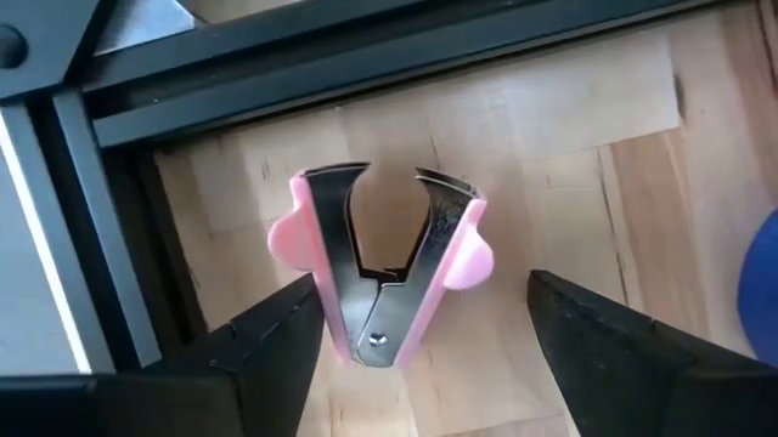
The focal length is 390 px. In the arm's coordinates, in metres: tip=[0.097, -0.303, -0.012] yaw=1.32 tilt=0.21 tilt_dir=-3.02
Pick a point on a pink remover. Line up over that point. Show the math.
Pink remover: pixel (383, 273)
Spot straight below the gripper: (434, 285)
Error right in the image ≈ -0.013 m
Error up in the image ≈ 0.007 m
Image right, in the arm's axes = (cos(yaw), sin(yaw)) = (cos(1.32), sin(1.32)) = (0.248, 0.969)
Image up, in the arm's axes = (-sin(yaw), cos(yaw)) = (-0.969, 0.248)
Move = error right × image right + error up × image up = -0.013 × (0.248, 0.969) + 0.007 × (-0.969, 0.248) = (-0.010, -0.011) m
Target = tip + move = (0.097, -0.303) + (-0.010, -0.011) = (0.087, -0.314) m
Length of the move = √((-0.010)² + (-0.011)²) = 0.015 m
Lined up before moving (within 0.02 m)? 0.015 < 0.02, so yes
